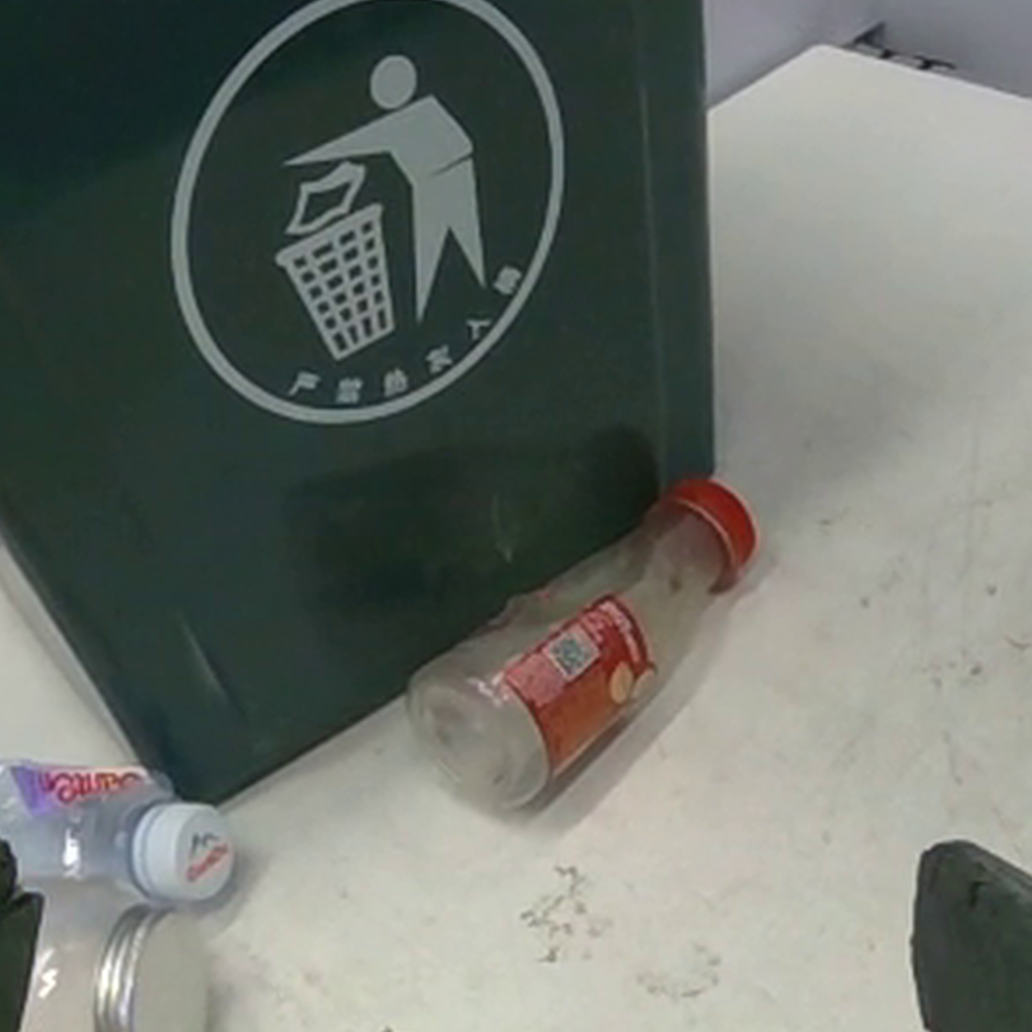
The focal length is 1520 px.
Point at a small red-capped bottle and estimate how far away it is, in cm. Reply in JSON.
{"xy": [536, 683], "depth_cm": 48.7}
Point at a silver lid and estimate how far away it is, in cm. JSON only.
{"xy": [155, 956], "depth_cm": 44.7}
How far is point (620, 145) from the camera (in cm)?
47.7
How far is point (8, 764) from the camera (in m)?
0.55
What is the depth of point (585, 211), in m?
0.48
